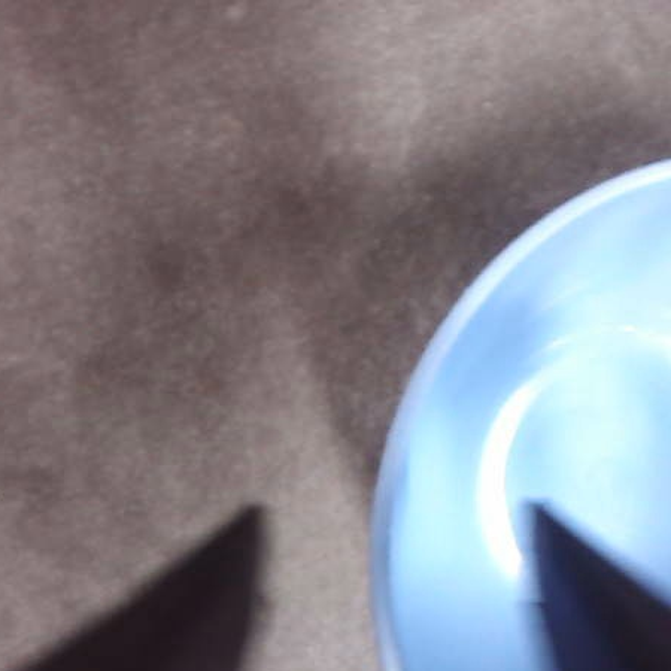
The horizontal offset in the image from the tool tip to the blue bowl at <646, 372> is 6 centimetres right.
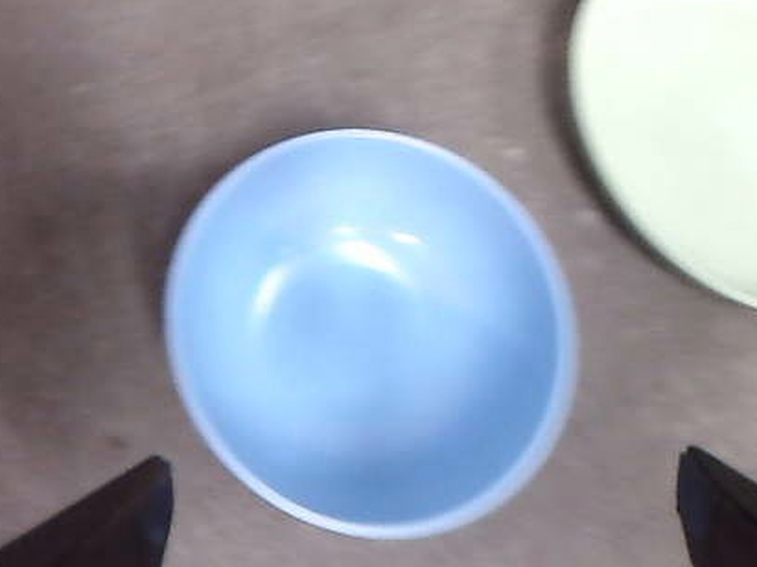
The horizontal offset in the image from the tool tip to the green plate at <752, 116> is 16 centimetres right.
